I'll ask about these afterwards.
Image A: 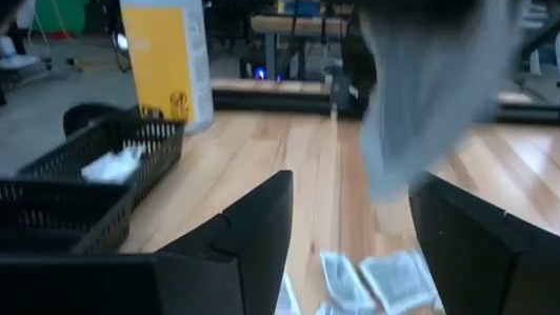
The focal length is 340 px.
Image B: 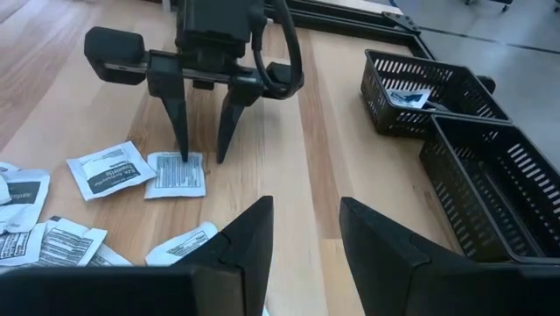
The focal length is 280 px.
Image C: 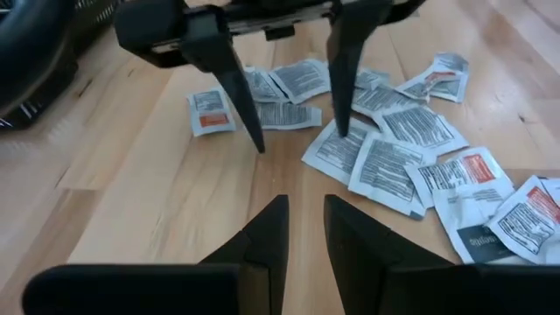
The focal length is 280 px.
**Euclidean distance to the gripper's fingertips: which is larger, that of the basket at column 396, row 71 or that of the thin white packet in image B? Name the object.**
the basket

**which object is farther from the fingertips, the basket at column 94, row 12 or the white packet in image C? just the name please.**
the basket

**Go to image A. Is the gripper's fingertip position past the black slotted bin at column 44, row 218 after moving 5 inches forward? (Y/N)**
N

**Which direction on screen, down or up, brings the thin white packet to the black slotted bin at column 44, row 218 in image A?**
up

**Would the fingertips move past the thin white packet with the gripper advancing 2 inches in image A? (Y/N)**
N

